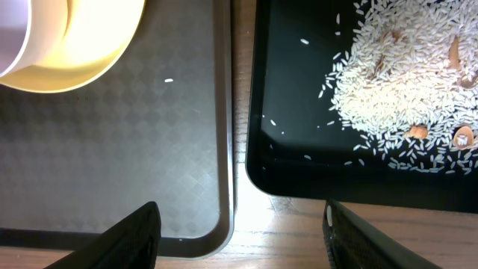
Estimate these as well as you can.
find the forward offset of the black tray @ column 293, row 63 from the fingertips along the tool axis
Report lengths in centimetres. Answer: 11.9 cm or so.
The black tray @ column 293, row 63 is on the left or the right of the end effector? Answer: Right for the black tray @ column 293, row 63.
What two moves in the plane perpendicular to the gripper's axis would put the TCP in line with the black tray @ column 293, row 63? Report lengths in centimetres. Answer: It's 4.2 cm to the right and 4.3 cm up.
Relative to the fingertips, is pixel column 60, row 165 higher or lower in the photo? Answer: In the photo, pixel column 60, row 165 appears higher than the fingertips.
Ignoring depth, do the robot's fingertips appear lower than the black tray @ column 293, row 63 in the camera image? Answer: Yes.
